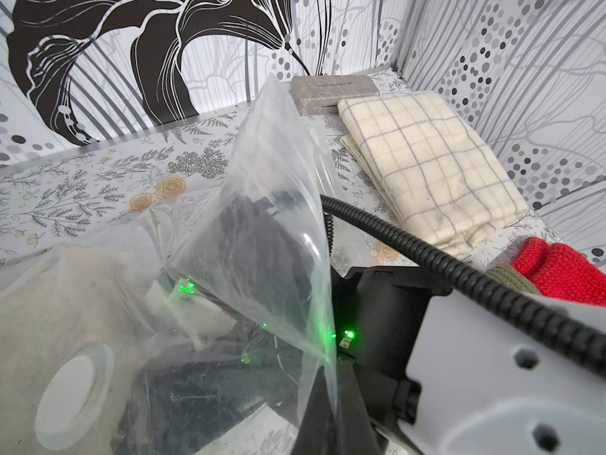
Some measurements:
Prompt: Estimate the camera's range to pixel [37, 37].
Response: I'd say 345 millimetres.

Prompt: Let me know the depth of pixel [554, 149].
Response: I'd say 401 millimetres.

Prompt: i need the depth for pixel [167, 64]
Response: It's about 422 millimetres away.

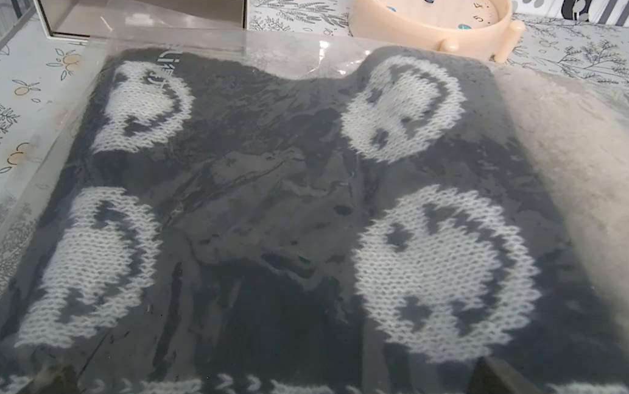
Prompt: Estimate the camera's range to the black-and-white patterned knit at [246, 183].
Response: I'd say 176 millimetres.

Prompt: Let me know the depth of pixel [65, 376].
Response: I'd say 91 millimetres.

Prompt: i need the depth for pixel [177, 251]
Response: It's about 153 millimetres away.

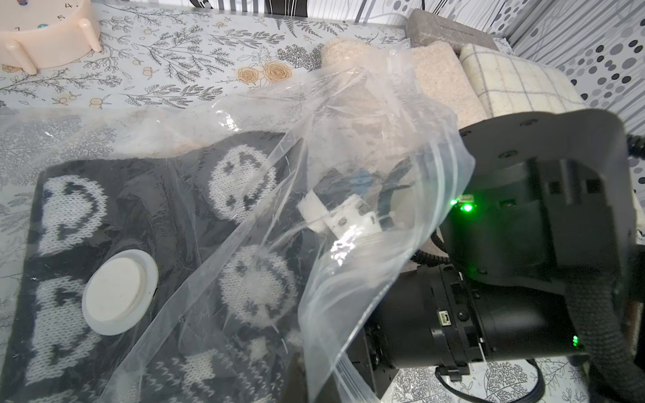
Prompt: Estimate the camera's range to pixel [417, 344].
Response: I'd say 158 millimetres.

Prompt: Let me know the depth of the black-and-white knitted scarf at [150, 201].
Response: I'd say 225 millimetres.

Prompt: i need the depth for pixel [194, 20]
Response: It's about 372 millimetres away.

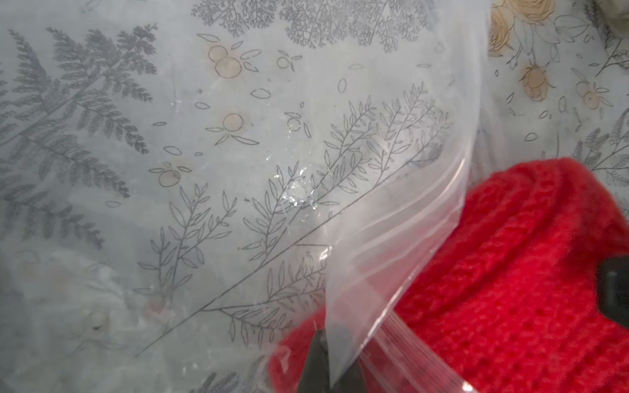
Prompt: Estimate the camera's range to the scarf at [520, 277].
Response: I'd say 100 millimetres.

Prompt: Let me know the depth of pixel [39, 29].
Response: I'd say 114 millimetres.

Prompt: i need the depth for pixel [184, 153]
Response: It's about 116 millimetres away.

